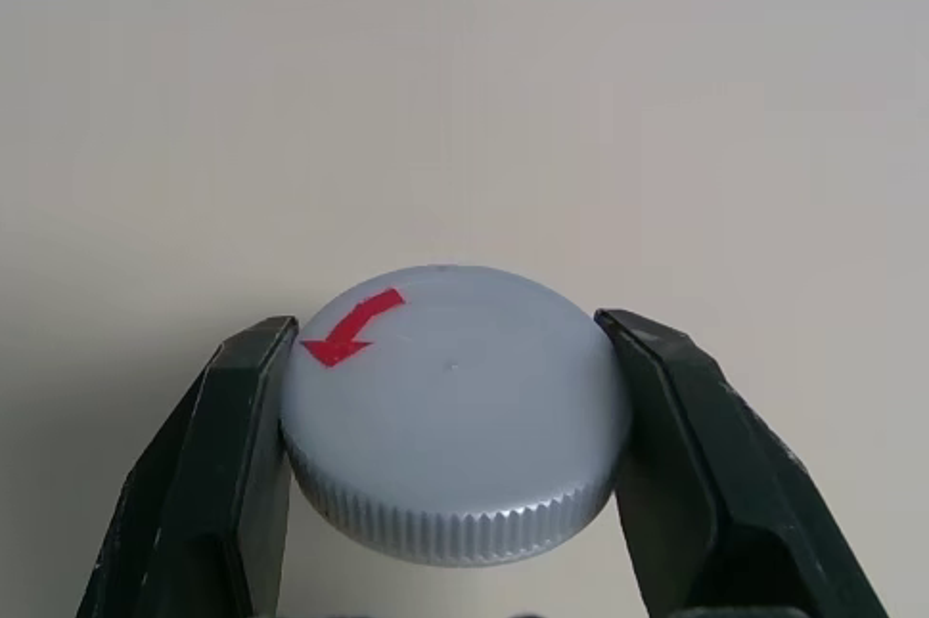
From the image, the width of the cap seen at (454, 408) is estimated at 5 cm.
